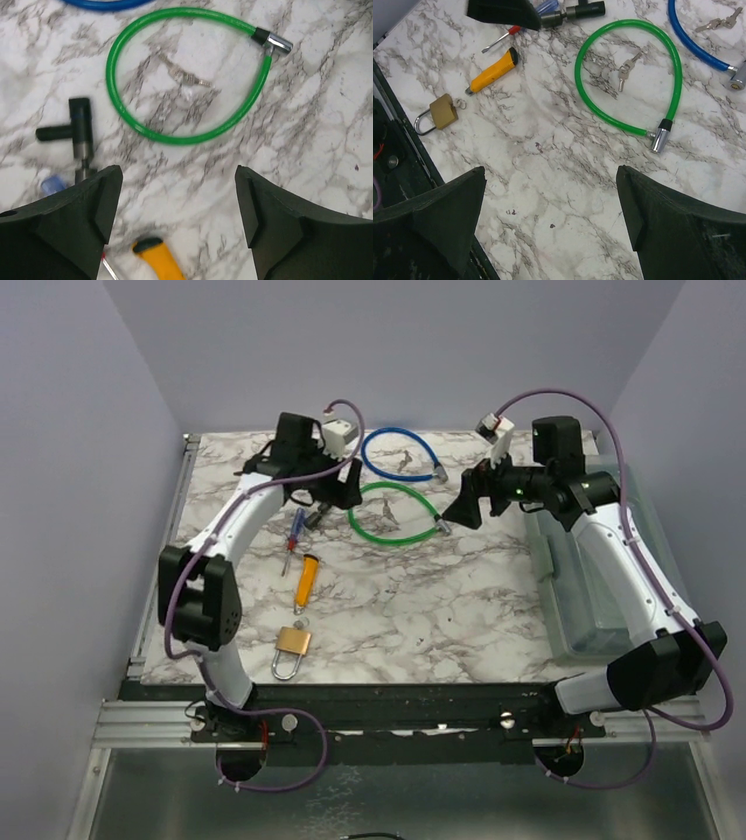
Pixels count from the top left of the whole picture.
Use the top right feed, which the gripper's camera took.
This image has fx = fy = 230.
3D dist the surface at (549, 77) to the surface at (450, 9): 339 mm.
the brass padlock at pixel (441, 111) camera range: 498 mm.
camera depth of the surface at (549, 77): 460 mm.
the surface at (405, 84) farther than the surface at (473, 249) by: 117 mm.
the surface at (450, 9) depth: 563 mm.
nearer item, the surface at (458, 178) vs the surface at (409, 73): The surface at (458, 178).
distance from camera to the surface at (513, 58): 465 mm.
